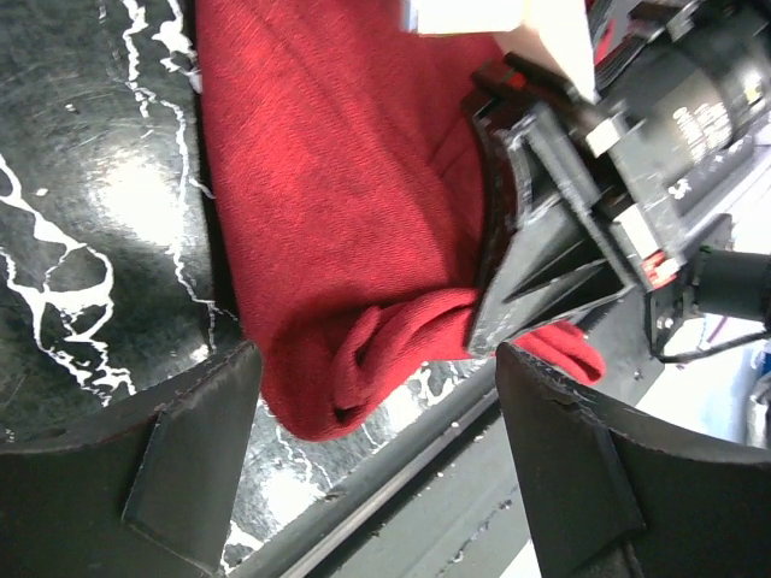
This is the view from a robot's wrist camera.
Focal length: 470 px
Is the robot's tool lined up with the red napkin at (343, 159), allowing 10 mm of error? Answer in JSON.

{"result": false}

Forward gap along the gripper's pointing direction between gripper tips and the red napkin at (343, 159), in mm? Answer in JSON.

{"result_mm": 81}

